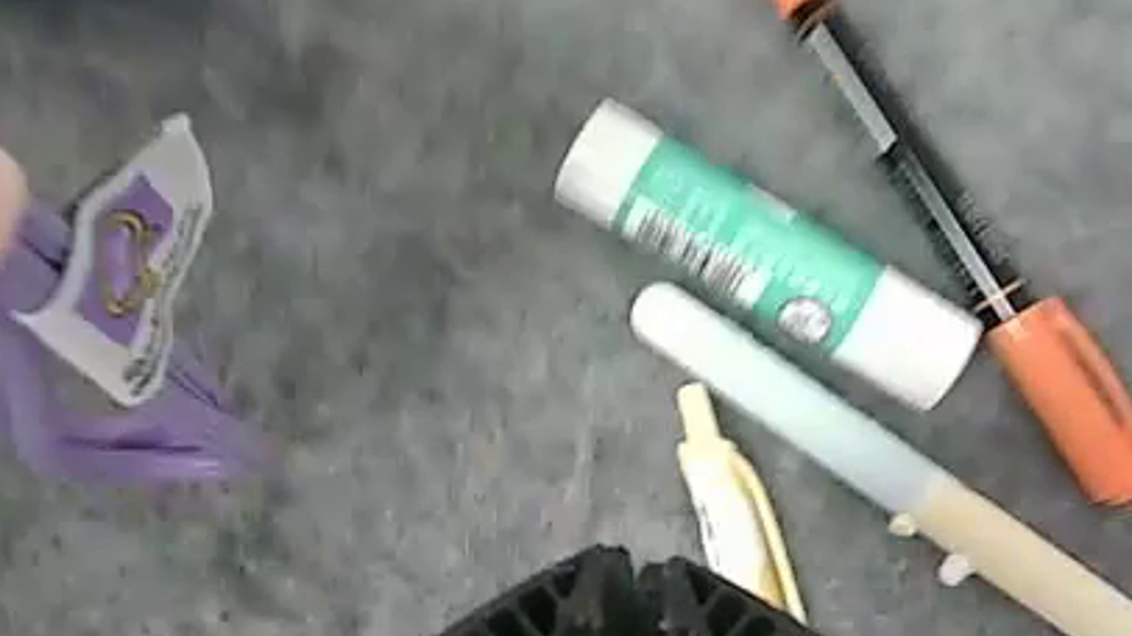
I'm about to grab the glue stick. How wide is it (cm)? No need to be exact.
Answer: Around 2 centimetres
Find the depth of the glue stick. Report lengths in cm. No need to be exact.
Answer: Around 23 centimetres
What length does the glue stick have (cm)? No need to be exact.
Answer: Around 8 centimetres
